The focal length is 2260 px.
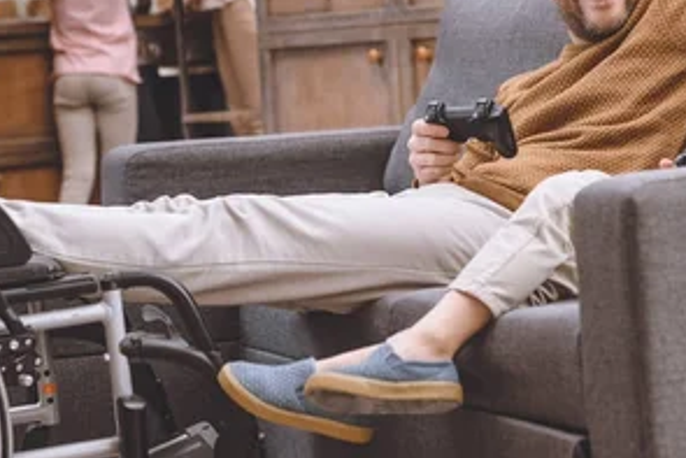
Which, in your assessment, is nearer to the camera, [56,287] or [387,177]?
[56,287]

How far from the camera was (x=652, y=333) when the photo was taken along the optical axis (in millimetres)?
2303

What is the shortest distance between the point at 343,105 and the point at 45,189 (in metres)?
1.49

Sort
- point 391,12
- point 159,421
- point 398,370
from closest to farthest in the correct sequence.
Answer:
1. point 398,370
2. point 159,421
3. point 391,12

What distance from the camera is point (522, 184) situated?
10.6 feet

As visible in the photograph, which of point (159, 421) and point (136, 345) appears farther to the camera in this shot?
point (159, 421)

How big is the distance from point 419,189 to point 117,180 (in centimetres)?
67

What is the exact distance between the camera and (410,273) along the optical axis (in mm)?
3115

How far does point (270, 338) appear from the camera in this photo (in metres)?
3.43

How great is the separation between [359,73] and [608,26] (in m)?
2.95

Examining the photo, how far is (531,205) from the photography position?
2.78 m

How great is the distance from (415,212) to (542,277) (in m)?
0.42

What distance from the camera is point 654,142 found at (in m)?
3.14

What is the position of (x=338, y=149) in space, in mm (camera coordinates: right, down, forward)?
(-8, -136, 3872)

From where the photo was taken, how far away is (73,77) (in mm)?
7095

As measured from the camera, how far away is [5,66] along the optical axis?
287 inches

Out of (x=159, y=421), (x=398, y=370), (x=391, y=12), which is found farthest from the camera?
(x=391, y=12)

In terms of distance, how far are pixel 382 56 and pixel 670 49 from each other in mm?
2953

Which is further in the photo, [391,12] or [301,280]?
[391,12]

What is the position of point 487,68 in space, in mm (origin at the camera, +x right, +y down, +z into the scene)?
(242, -269, 3772)

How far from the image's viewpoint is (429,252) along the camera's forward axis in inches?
123

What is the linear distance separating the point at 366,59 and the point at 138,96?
158 centimetres

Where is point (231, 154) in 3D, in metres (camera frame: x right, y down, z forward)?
(-0.19, -0.12, 3.78)
